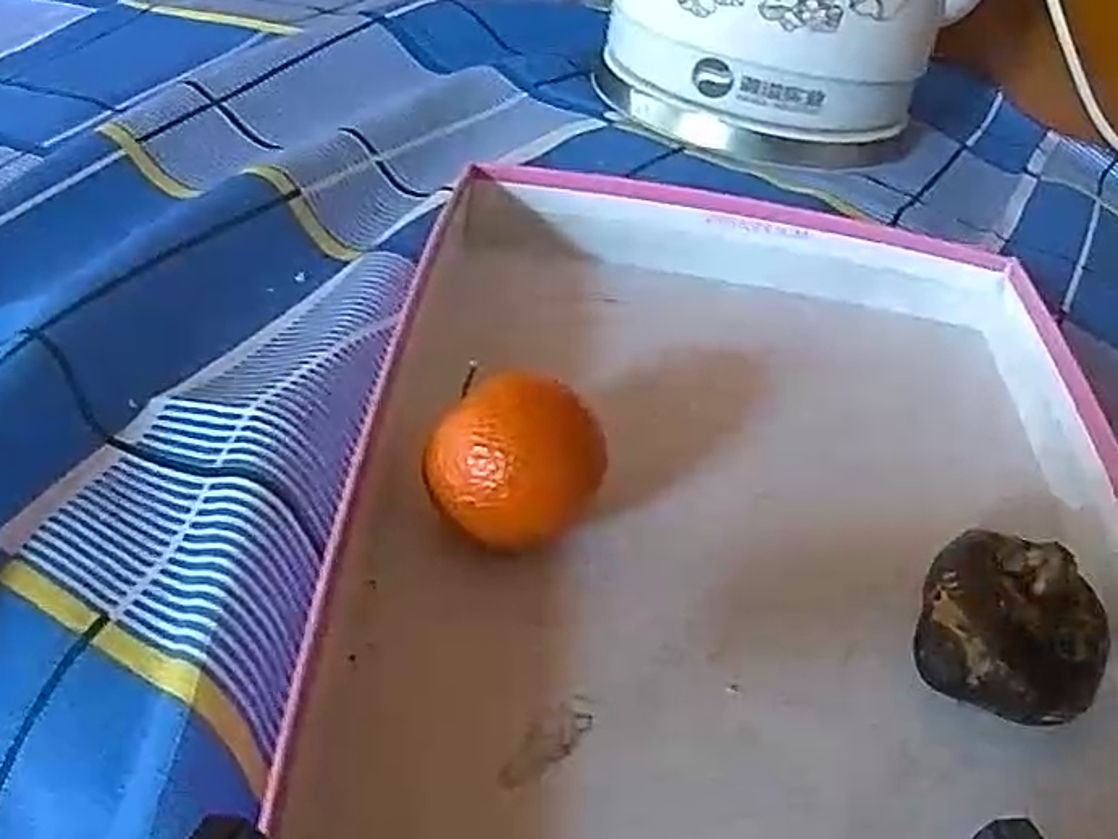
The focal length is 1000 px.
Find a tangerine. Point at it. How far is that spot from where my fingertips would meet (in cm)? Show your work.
Where the fingertips would meet: pixel (612, 811), depth ≈ 13.1 cm
Tangerine: pixel (514, 458), depth ≈ 20.1 cm
Ahead = object depth − fingertip depth = 20.1 − 13.1 = 7.0 cm
Right of the fingertips ≈ -2.0 cm
Down from the fingertips ≈ -5.4 cm
Total distance = √(ahead² + right² + down²) = √(7.0² + (-2.0)² + (-5.4)²) = 9.1 cm
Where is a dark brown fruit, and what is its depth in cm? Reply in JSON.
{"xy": [1017, 628], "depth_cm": 20.1}
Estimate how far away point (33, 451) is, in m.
0.215
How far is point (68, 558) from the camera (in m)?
0.205
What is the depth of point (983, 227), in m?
0.400
